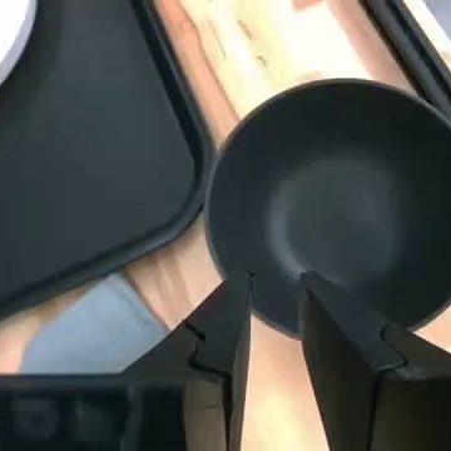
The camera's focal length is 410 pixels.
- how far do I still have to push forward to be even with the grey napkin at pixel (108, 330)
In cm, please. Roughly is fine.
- Counting only the direction the gripper points, the grey napkin at pixel (108, 330) is ahead of the jaw tips by 15 cm.
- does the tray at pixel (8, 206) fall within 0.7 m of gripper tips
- Yes
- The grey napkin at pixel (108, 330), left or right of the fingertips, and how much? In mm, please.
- The arm's lateral step to align the jaws with the grey napkin at pixel (108, 330) is 109 mm to the left.
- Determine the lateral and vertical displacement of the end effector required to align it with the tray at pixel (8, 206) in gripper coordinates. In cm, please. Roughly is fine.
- Aligning the claw with the tray at pixel (8, 206) in the gripper frame takes 21 cm to the left and 5 cm down.
